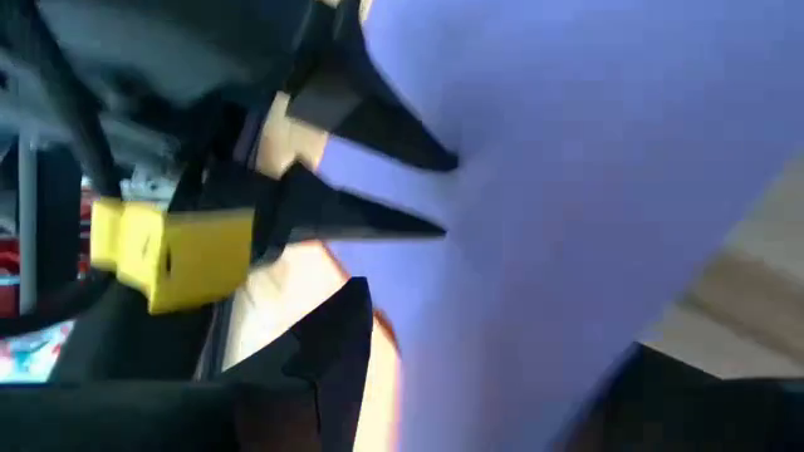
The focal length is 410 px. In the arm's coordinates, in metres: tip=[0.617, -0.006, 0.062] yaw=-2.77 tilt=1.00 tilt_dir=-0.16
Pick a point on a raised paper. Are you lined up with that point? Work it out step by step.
Raised paper: pixel (578, 251)
Going straight down, the gripper lands at: (555, 289)
Offset right in the picture: about 0.009 m
Offset up in the picture: about 0.013 m
Picture right, in the arm's axes = (cos(yaw), sin(yaw)) = (cos(-2.77), sin(-2.77)) = (-0.932, -0.363)
Picture up, in the arm's axes = (-sin(yaw), cos(yaw)) = (0.363, -0.932)
Move = offset right * picture right + offset up * picture up = 0.009 * (-0.932, -0.363) + 0.013 * (0.363, -0.932) = (-0.004, -0.015) m
Goal = tip + move = (0.617, -0.006) + (-0.004, -0.015) = (0.613, -0.021) m
Distance to move = sqrt((-0.004)^2 + (-0.015)^2) = 0.016 m
Lined up (within 0.02 m)? 0.016 < 0.02, so yes
